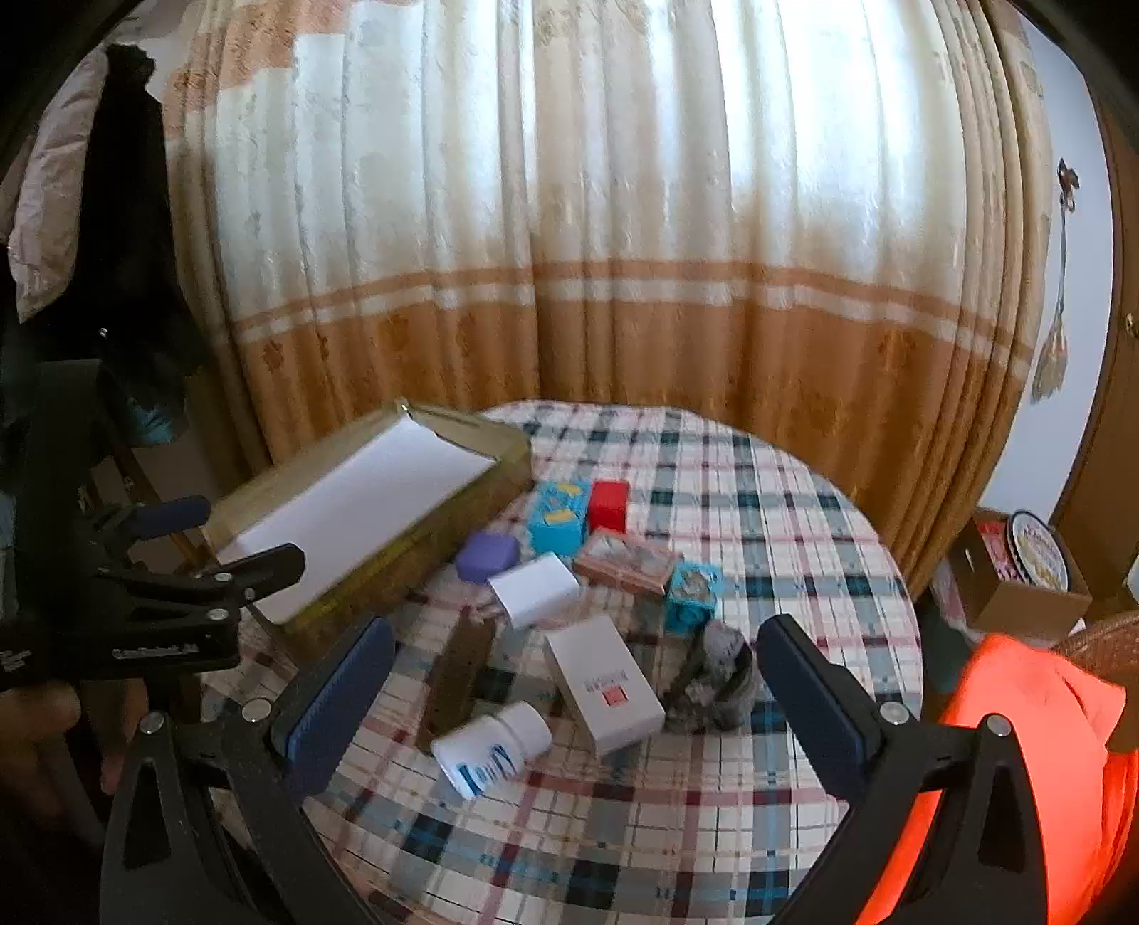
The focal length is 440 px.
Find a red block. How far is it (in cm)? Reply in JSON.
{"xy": [609, 504], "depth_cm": 34.7}
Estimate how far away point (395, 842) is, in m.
0.15
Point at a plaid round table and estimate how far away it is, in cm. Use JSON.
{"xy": [641, 817], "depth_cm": 16.9}
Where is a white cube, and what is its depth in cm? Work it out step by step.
Pixel: (534, 589)
Edges: (502, 605), (573, 574)
Size in the image = sqrt((573 - 502)^2 + (605 - 574)^2) = 77 px
Physical size ≈ 5.3 cm
Distance from the camera = focal length * physical size / size in the image = 440 * 5.3 / 77 = 30.3 cm
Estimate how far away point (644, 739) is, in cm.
21.2
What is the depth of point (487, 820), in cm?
17.1
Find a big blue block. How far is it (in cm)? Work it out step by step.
Pixel: (558, 522)
Edges: (529, 516), (585, 520)
Size in the image = sqrt((585 - 529)^2 + (520 - 516)^2) = 56 px
Physical size ≈ 4.4 cm
Distance from the camera = focal length * physical size / size in the image = 440 * 4.4 / 56 = 34.6 cm
